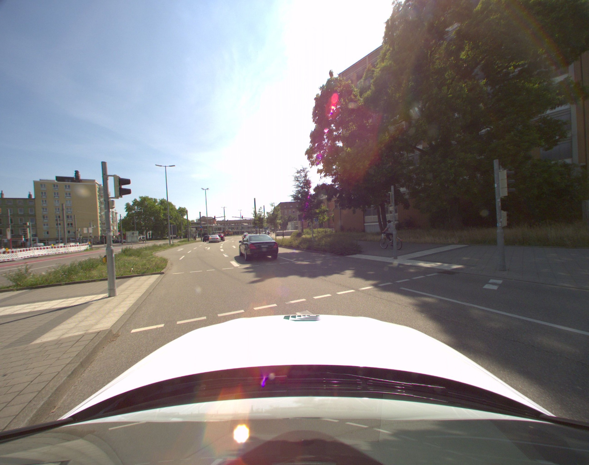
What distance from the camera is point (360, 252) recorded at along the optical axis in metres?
13.9

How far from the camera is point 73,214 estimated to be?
79602 mm

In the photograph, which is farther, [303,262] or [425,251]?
[425,251]

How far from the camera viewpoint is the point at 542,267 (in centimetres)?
676

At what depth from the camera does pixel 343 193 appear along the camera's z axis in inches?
1019

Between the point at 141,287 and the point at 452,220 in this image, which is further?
the point at 452,220

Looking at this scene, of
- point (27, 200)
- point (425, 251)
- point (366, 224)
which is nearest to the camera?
point (425, 251)

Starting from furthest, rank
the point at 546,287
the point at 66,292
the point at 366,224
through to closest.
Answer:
the point at 366,224 > the point at 66,292 > the point at 546,287

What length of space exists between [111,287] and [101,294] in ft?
3.17

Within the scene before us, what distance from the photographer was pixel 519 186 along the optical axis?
1354cm

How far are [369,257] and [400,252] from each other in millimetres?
2247

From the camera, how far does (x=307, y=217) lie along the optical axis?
1773 centimetres

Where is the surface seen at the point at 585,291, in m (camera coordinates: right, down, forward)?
(6.14, 1.27, 4.72)

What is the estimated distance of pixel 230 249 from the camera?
72.9 feet

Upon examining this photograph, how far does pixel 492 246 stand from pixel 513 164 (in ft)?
26.0

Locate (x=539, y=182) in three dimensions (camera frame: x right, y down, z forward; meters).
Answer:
(14.24, -2.83, 13.03)

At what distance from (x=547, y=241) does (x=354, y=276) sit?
10.6 meters

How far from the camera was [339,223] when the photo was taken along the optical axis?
40.4 meters

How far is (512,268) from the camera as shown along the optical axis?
6971 mm

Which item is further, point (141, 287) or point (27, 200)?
point (27, 200)

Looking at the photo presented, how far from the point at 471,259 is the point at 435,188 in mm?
7627

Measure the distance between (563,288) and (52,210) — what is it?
117033 millimetres

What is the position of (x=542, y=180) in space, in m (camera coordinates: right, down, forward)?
(14.25, -2.94, 12.88)
